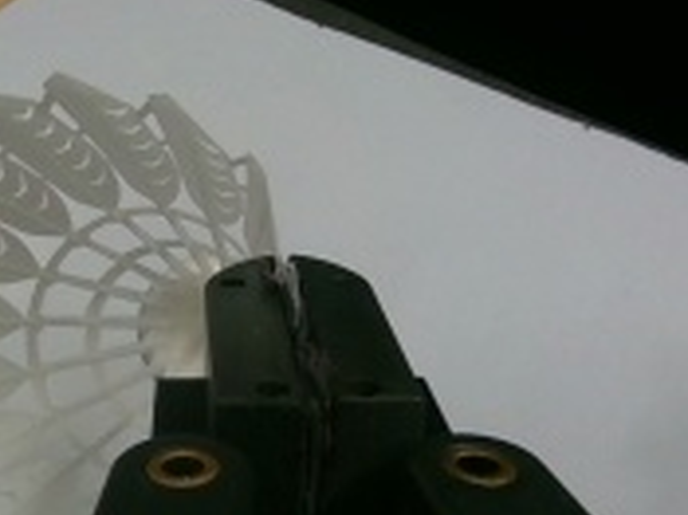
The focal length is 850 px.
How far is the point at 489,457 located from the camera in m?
0.077

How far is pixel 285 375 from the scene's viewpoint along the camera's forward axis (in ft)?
0.281

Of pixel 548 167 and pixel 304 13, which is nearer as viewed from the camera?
pixel 548 167

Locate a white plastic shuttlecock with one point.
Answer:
(21,249)

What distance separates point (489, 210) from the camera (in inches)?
13.43

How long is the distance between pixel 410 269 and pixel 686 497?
0.111 metres

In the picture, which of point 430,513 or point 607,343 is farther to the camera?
point 607,343

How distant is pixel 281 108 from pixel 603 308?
14.7 cm

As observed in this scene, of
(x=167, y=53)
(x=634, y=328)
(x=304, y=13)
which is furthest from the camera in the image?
(x=304, y=13)

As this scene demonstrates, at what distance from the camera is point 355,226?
32.1 cm

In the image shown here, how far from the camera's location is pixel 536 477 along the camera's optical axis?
0.245 ft

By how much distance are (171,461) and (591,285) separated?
27.5 centimetres

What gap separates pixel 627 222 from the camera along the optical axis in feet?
1.157

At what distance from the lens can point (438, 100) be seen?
0.381 metres

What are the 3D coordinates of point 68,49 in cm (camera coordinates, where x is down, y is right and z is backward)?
(-9.0, -11.9, -35.9)

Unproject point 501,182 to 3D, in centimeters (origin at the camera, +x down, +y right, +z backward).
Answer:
(-2.9, 6.0, -35.4)

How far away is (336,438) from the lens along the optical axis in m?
0.078

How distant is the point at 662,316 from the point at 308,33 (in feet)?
0.631
